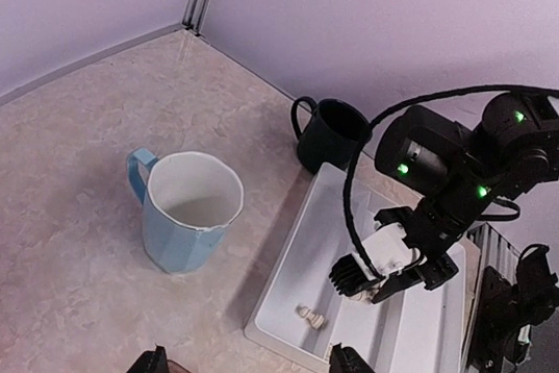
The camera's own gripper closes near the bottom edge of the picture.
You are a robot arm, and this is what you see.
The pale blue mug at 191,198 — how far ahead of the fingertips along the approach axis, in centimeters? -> ~25.5 cm
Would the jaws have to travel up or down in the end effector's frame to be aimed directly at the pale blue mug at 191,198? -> down
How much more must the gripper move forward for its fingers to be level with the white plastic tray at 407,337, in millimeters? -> ~214 mm
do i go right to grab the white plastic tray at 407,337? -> yes
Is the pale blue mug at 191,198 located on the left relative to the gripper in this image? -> yes
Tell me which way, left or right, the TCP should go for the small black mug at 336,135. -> right
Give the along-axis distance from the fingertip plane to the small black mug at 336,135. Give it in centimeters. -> ~38.8 cm
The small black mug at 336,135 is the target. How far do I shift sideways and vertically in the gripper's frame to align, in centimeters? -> right by 12.3 cm; down by 6.3 cm
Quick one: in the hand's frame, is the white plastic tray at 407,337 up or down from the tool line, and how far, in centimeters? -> down by 26.2 cm
